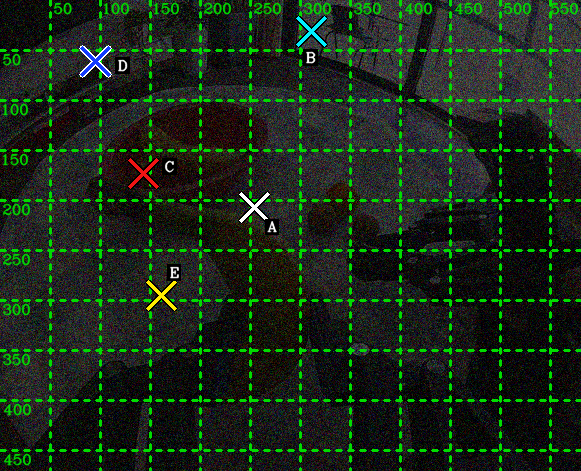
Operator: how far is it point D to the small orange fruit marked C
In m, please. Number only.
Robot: 1.820
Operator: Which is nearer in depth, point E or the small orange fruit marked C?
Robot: point E
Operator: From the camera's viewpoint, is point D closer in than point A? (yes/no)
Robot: no
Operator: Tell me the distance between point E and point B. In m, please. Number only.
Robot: 2.975
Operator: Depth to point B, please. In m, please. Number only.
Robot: 2.115
